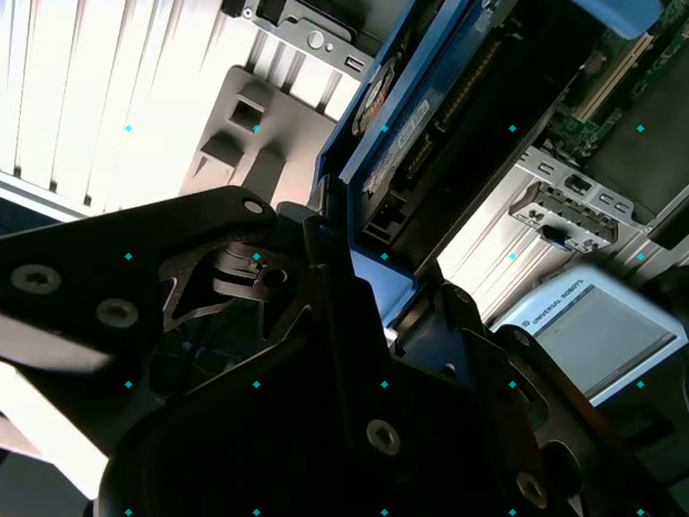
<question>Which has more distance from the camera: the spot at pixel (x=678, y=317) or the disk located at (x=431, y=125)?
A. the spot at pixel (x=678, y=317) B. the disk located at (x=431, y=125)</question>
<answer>A</answer>
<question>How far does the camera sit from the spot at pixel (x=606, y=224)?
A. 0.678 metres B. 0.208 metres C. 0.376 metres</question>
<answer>C</answer>
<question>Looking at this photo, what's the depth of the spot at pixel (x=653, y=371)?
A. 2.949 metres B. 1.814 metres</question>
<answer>B</answer>
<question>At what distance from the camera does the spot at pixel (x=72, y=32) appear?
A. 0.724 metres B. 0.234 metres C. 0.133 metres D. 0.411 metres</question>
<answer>D</answer>
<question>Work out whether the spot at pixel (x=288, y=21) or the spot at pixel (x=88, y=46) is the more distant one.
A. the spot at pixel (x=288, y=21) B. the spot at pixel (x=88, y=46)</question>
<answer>B</answer>
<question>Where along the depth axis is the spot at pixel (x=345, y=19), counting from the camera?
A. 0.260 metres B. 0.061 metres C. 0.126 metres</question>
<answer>A</answer>
